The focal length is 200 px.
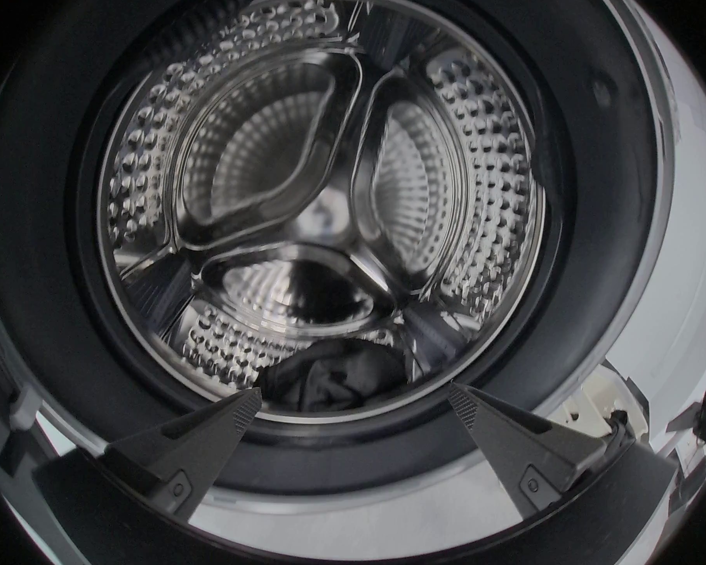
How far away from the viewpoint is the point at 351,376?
22.6 cm

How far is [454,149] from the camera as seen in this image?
27.3cm

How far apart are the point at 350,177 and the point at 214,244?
0.236 metres

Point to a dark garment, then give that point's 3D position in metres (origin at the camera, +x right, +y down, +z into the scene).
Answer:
(331, 375), at (-0.027, 0.113, 0.229)

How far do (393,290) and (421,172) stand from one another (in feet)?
0.728

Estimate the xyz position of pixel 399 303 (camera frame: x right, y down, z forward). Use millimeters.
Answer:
(93, 43, 402)

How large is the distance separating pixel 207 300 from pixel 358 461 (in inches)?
13.27

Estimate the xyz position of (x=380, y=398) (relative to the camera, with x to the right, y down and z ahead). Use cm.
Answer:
(3.2, 13.3, 20.9)

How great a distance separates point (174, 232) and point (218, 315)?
16.1 centimetres

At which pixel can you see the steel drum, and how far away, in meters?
[288, 186], 0.255 meters

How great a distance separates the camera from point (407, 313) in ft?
1.279

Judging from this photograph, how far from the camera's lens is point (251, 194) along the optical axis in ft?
0.862

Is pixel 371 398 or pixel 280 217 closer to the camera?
pixel 371 398

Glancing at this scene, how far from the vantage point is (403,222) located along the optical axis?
0.332m

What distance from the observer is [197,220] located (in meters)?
0.267

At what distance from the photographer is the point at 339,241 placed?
0.312 m

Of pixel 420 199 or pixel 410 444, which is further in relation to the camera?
pixel 420 199

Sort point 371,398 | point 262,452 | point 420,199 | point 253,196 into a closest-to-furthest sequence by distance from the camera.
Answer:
point 262,452 → point 371,398 → point 253,196 → point 420,199

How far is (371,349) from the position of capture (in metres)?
0.266
